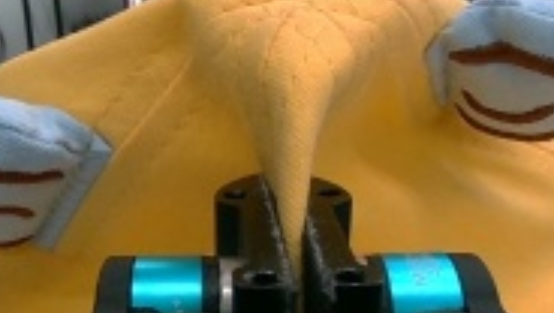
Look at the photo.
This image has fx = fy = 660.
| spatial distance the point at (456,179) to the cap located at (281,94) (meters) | 0.07 |
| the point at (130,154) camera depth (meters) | 0.16 |
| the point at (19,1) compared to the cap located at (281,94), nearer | cap located at (281,94) |
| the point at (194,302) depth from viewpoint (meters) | 0.08 |
